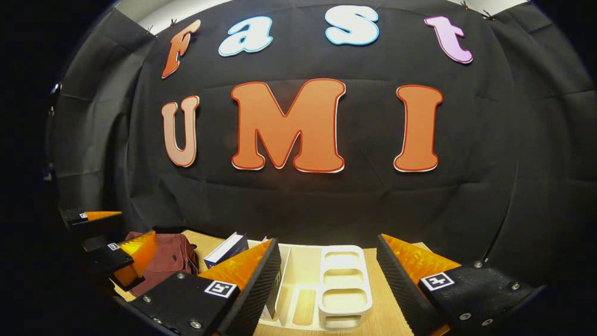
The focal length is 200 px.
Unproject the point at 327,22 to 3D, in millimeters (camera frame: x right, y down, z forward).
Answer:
(76, -539, 451)

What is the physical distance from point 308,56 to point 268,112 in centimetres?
23.0

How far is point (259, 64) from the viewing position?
1.722ft

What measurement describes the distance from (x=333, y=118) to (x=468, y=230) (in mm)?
747

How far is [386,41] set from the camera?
0.421 m

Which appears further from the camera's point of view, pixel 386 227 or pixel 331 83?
pixel 386 227

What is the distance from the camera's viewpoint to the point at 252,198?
2.113 ft

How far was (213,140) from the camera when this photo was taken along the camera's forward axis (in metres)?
0.616

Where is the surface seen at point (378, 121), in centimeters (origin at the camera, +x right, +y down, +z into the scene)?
(21.9, -14.4, 48.0)

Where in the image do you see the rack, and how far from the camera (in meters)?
(343, 288), 0.297 meters

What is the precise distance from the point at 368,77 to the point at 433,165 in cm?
35.8

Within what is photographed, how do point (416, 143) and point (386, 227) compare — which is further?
point (386, 227)

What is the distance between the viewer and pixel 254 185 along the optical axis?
0.624m

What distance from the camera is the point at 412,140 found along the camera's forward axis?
46.9cm

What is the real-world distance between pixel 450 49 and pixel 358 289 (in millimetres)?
836

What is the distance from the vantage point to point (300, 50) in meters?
0.489

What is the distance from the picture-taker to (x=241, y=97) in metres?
0.552
